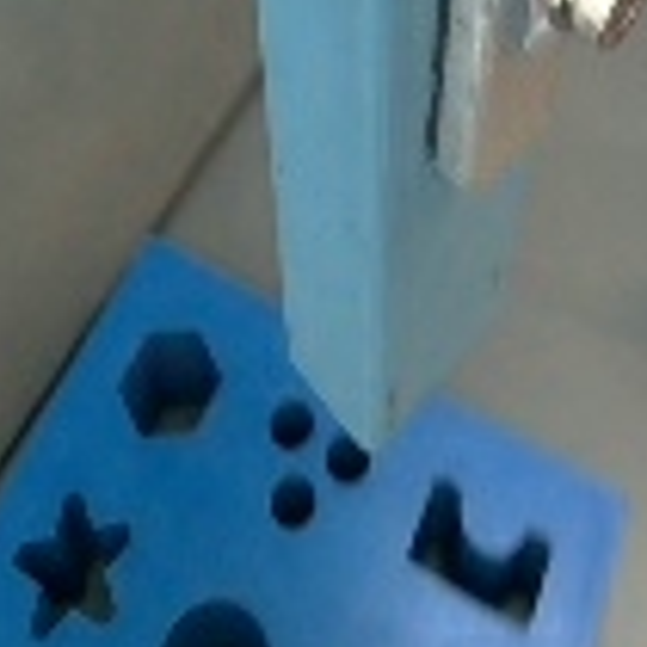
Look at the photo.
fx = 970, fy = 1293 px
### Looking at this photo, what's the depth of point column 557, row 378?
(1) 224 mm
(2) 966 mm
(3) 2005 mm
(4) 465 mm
(4) 465 mm

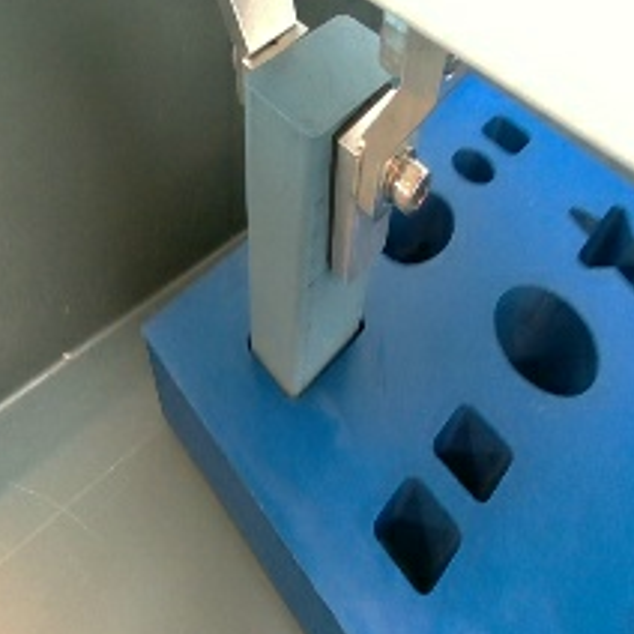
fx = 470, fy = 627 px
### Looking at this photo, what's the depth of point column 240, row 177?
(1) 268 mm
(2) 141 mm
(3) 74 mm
(1) 268 mm

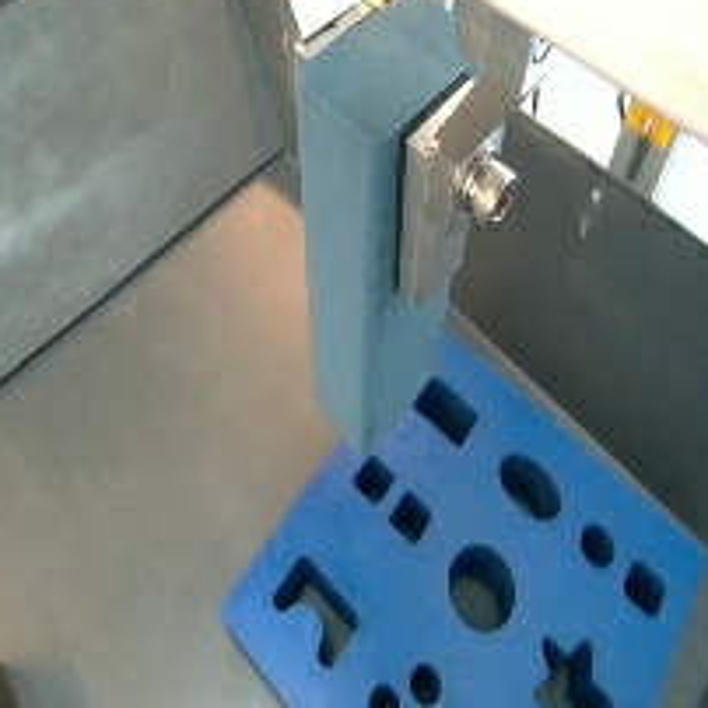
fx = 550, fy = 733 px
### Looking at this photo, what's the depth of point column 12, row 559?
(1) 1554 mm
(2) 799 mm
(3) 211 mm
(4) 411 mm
(4) 411 mm

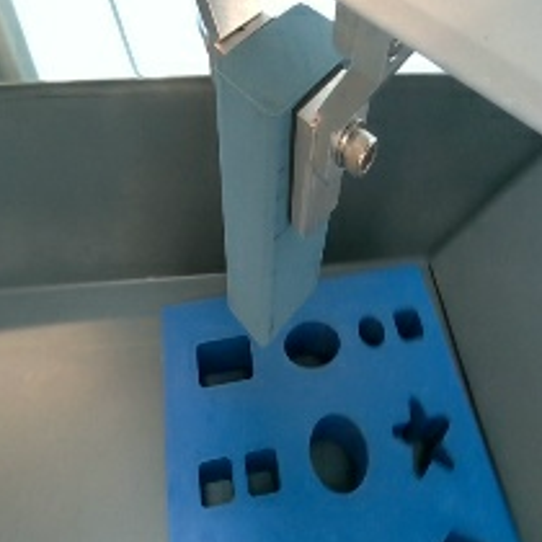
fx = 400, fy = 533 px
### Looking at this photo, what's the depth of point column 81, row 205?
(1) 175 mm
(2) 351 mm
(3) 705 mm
(2) 351 mm

